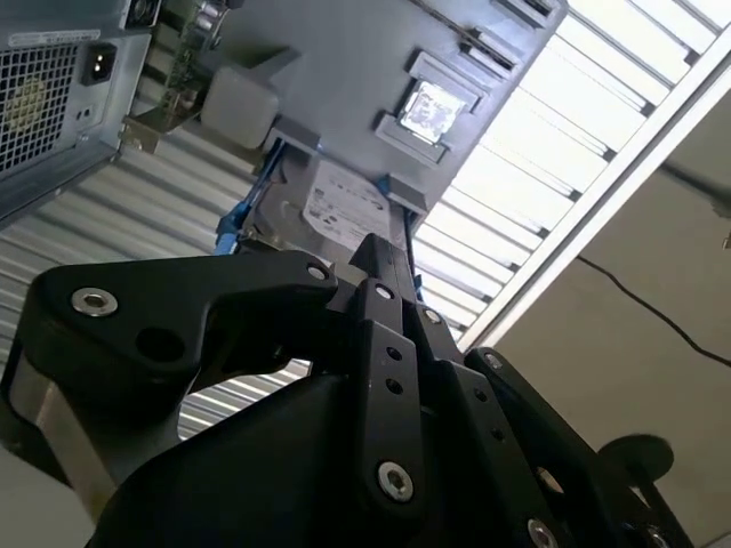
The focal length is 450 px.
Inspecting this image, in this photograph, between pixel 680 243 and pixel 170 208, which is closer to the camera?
pixel 170 208

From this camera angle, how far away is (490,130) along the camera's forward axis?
0.342 meters

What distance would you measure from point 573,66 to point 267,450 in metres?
0.348

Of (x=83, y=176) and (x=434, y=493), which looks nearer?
(x=434, y=493)

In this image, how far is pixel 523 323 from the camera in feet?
4.751

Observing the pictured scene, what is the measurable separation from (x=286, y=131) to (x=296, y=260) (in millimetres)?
219

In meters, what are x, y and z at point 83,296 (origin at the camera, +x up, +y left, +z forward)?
(-0.004, 0.044, 0.070)

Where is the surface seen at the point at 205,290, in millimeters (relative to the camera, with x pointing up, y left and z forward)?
(-3, 30, 85)

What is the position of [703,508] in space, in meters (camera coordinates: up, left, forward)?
(-1.056, -1.516, 2.007)

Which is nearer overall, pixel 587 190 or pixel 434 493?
pixel 434 493

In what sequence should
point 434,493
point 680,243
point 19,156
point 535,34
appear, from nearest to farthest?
point 434,493
point 19,156
point 535,34
point 680,243

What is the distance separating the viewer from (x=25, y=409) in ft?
0.240

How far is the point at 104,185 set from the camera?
0.368 meters

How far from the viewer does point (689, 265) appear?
1.314 m

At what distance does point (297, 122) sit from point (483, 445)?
0.300 metres

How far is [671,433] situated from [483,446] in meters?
2.110

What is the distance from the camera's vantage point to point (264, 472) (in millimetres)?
63

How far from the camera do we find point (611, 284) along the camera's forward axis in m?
1.360

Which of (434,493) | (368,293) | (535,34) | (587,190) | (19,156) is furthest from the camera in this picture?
(587,190)

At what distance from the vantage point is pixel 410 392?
0.082 meters

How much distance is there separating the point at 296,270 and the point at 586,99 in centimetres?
31.4

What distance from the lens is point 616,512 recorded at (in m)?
0.079
